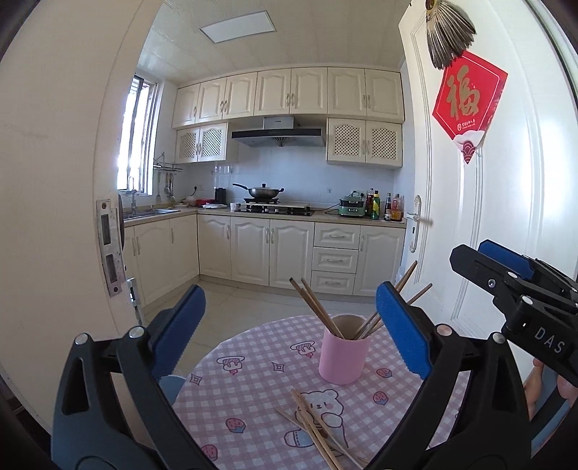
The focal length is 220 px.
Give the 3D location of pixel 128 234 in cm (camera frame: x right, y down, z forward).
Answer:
(-115.8, 8.6, 127.5)

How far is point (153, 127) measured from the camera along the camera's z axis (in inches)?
79.39

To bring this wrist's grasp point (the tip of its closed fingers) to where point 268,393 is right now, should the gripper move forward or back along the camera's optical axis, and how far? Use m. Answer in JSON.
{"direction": "forward", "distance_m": 0.151}

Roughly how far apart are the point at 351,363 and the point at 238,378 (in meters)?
0.194

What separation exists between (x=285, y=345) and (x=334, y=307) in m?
1.547

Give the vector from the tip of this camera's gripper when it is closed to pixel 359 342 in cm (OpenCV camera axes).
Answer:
(10.2, 14.3, 15.7)

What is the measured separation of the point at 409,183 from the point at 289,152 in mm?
1335

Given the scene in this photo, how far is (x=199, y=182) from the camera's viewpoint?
107.10 inches

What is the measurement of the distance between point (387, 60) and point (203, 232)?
253.0cm

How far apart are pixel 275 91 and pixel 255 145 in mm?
671

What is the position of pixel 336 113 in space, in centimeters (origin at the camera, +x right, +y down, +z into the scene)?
(42.2, -102.1, 189.1)

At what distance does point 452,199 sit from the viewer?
60.6cm

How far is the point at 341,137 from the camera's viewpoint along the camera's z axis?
2.011 m

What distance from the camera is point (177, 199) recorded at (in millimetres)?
2549

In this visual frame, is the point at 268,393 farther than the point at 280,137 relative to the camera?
No

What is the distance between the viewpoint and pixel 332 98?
1873mm

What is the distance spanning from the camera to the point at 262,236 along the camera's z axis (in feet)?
6.725

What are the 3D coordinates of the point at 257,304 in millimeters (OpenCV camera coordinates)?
(-300, 723, 1859)

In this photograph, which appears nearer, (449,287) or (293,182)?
(449,287)

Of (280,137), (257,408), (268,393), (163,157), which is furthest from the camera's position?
(163,157)

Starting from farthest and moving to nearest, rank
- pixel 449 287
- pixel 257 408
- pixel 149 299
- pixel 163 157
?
pixel 163 157 → pixel 149 299 → pixel 449 287 → pixel 257 408

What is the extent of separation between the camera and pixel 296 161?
242.2cm

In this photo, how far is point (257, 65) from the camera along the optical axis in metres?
1.905

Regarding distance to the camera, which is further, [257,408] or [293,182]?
[293,182]

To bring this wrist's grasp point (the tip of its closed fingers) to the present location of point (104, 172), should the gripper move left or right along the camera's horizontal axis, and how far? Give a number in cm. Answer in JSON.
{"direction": "left", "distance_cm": 25.5}

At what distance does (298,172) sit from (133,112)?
2.002 m

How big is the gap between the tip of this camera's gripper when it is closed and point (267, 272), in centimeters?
203.1
